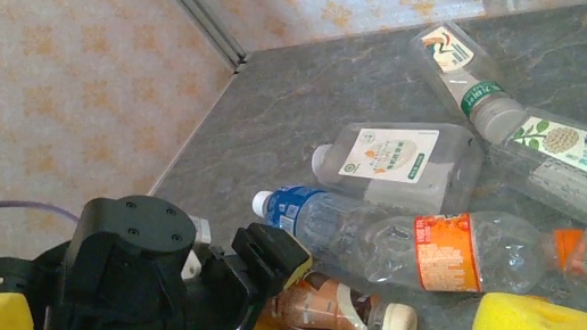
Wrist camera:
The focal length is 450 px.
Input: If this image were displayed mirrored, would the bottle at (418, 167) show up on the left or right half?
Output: left
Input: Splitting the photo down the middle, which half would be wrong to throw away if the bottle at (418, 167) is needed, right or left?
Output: right
